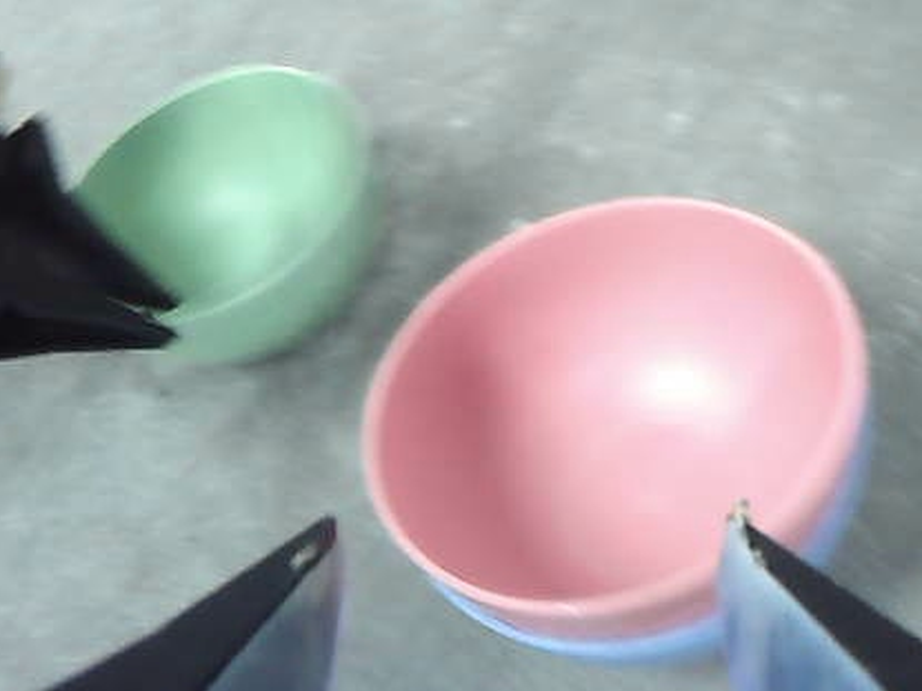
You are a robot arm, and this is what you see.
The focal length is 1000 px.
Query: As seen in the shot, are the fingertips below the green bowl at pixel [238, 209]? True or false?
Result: True.
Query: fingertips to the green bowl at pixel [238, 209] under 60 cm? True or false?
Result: True.
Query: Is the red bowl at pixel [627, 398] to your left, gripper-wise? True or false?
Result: False.
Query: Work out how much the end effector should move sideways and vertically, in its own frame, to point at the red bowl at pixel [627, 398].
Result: Right: 0.036 m, down: 0.078 m.
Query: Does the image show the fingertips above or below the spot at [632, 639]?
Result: Above.
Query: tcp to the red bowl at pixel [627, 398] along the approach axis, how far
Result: 0.223 m.
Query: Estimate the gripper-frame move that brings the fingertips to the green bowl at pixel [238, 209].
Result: Left: 0.149 m, down: 0.046 m, forward: 0.389 m.
